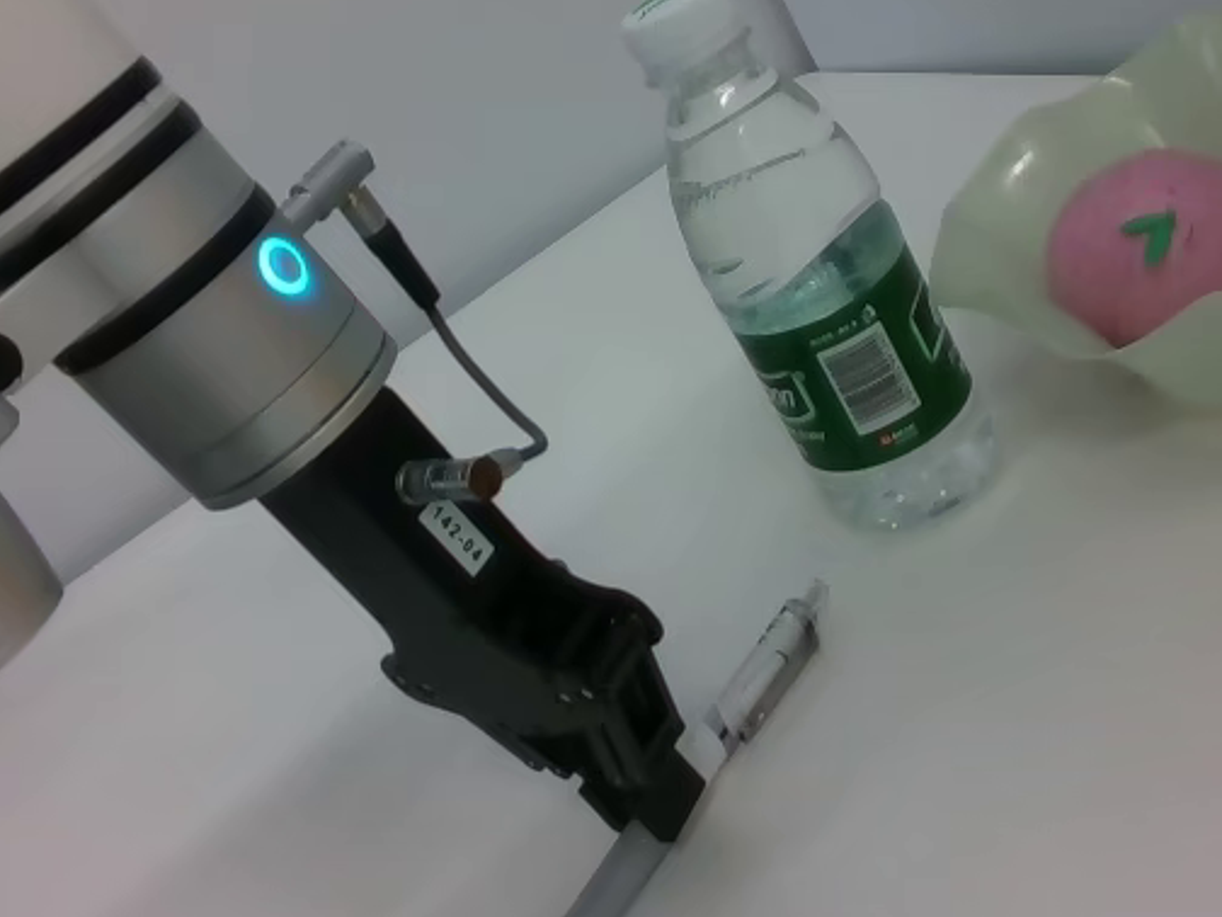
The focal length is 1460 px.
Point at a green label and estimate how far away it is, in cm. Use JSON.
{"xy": [864, 384], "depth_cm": 42.9}
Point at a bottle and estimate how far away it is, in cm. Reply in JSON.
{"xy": [794, 238], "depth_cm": 41.3}
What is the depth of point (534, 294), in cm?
81.8
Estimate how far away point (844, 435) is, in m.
0.439
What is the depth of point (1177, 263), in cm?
43.1
